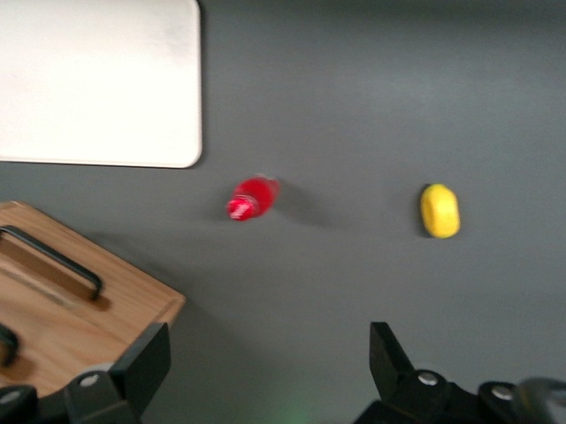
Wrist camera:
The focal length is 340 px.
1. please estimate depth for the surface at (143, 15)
It's about 50.7 cm away.
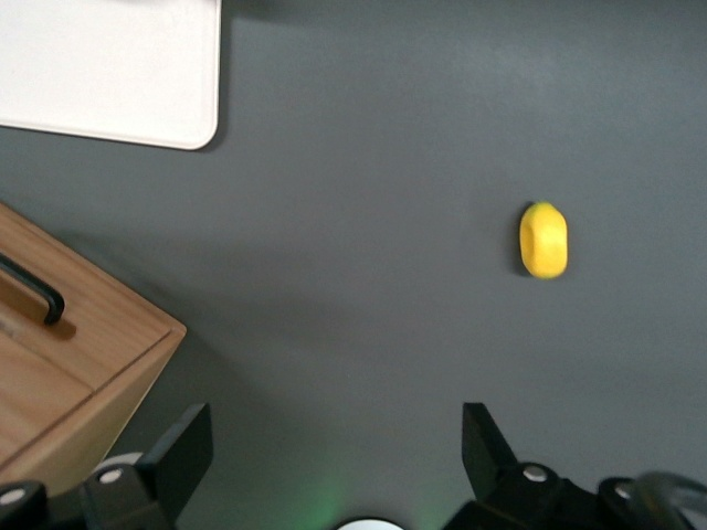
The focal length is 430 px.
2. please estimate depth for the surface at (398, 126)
It's about 46.7 cm away.
